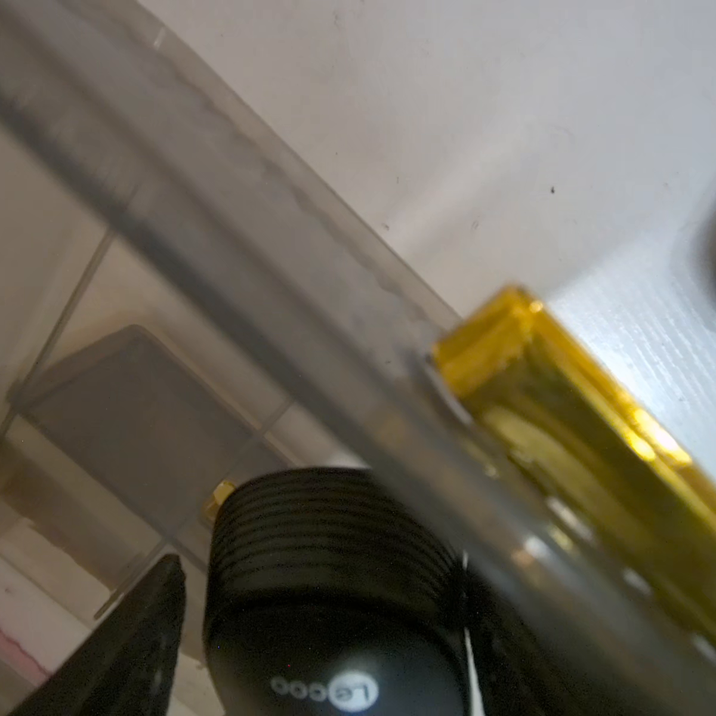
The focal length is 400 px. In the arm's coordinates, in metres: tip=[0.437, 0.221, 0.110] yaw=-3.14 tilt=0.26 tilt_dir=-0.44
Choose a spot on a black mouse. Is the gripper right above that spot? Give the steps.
Black mouse: at (327, 595)
Going straight down, the gripper lands at: (318, 581)
Error right in the picture ≈ 0.006 m
Error up in the picture ≈ 0.019 m (as if seen from straight overhead; perspective puts the point's pixel below the landing spot)
Picture right, in the arm's axes = (cos(yaw), sin(yaw)) = (cos(-3.14), sin(-3.14)) = (-1.000, -0.002)
Picture up, in the arm's axes = (-sin(yaw), cos(yaw)) = (0.002, -1.000)
Move = error right × picture right + error up × picture up = 0.006 × (-1.000, -0.002) + 0.019 × (0.002, -1.000) = (-0.006, -0.019) m
Target = tip + move = (0.437, 0.221) + (-0.006, -0.019) = (0.431, 0.202) m
Length of the move = √((-0.006)² + (-0.019)²) = 0.01992 m
Lined up (within 0.02 m)? 0.01992 < 0.02, so yes
